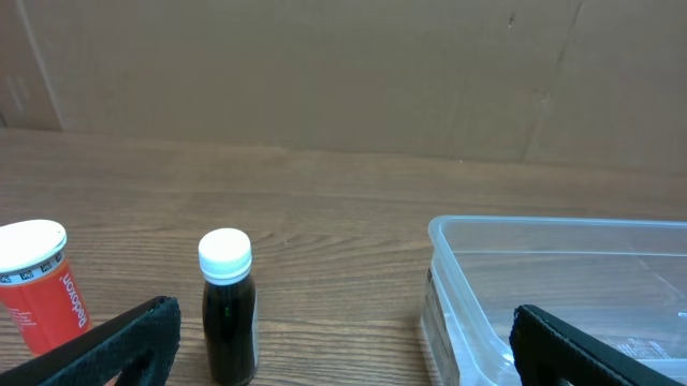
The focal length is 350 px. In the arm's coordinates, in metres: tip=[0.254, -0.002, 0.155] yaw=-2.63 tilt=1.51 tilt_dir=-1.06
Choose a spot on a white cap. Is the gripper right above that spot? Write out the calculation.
White cap: at (225, 256)
Spot straight below the gripper: below the image
Gap right in the image ≈ -0.061 m
Gap up in the image ≈ 0.086 m
Image right, in the arm's axes = (cos(yaw), sin(yaw)) = (cos(-2.63), sin(-2.63)) = (-0.872, -0.490)
Image up, in the arm's axes = (-sin(yaw), cos(yaw)) = (0.490, -0.872)
Move = gap right · image right + gap up · image up = -0.061 · (-0.872, -0.490) + 0.086 · (0.490, -0.872) = (0.095, -0.045) m
Target = tip + move = (0.254, -0.002) + (0.095, -0.045) = (0.349, -0.047) m
Distance to move = √(0.095² + (-0.045)²) = 0.105 m
Lined up (within 0.02 m)? 0.105 ≥ 0.02, so no
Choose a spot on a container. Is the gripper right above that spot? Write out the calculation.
Container: at (597, 269)
Spot straight below the gripper: below the image
Gap right in the image ≈ 0.250 m
Gap up in the image ≈ 0.181 m
Image right, in the arm's axes = (cos(yaw), sin(yaw)) = (cos(-2.63), sin(-2.63)) = (-0.872, -0.490)
Image up, in the arm's axes = (-sin(yaw), cos(yaw)) = (0.490, -0.872)
Move = gap right · image right + gap up · image up = 0.250 · (-0.872, -0.490) + 0.181 · (0.490, -0.872) = (-0.129, -0.280) m
Target = tip + move = (0.254, -0.002) + (-0.129, -0.280) = (0.125, -0.282) m
Distance to move = √((-0.129)² + (-0.280)²) = 0.308 m
Lined up (within 0.02 m)? 0.308 ≥ 0.02, so no
